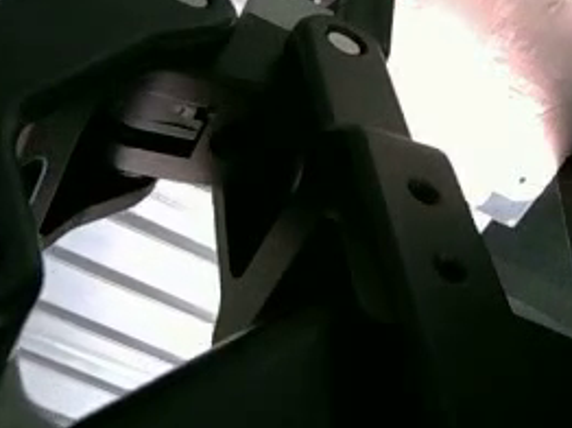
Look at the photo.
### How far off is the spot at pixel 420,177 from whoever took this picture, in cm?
9.0 centimeters

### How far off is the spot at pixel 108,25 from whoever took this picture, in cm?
9.9 centimeters

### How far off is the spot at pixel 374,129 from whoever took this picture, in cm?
9.3 centimeters

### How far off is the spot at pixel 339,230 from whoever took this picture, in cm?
8.8 centimeters

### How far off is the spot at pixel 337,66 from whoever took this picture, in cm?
10.6 centimeters

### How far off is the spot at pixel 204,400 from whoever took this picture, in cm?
7.2 centimeters

